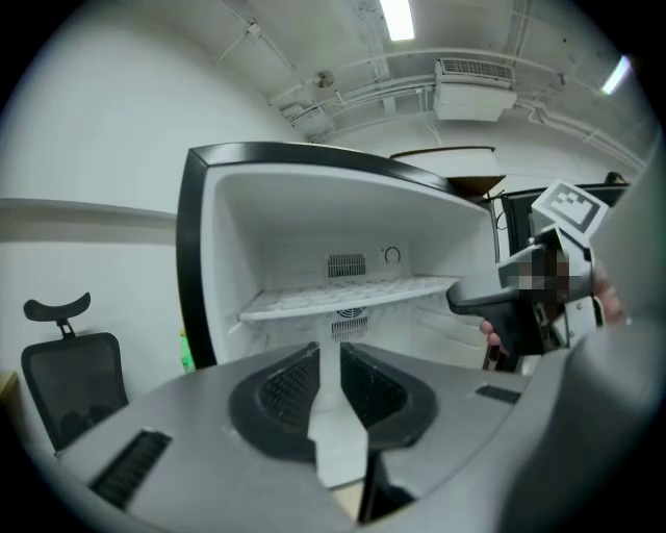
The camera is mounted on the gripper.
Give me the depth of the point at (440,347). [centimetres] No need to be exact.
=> 29
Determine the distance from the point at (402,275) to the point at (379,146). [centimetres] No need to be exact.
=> 220
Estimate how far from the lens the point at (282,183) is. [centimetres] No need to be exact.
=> 12
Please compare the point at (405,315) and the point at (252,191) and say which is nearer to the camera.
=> point at (252,191)
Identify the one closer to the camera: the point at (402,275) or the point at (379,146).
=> point at (402,275)
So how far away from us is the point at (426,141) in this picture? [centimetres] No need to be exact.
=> 151
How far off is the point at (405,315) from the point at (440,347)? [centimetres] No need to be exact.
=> 12
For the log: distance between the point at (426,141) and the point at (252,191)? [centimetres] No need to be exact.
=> 243
